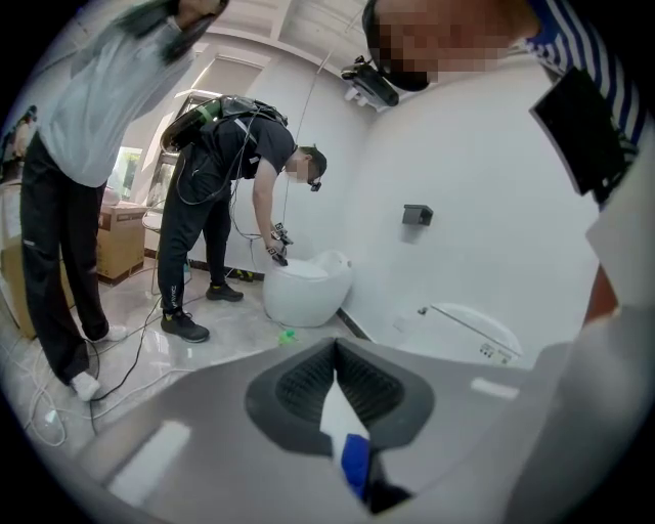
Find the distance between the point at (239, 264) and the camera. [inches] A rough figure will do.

62 in, roughly.

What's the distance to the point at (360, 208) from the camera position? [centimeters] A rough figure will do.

The depth is 158 cm.

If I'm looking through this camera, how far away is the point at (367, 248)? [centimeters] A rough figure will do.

138 cm.

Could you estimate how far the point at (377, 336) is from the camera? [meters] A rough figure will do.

Looks like 1.10 m.

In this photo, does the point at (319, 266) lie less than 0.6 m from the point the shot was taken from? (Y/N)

N

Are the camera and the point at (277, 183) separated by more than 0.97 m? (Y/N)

Y

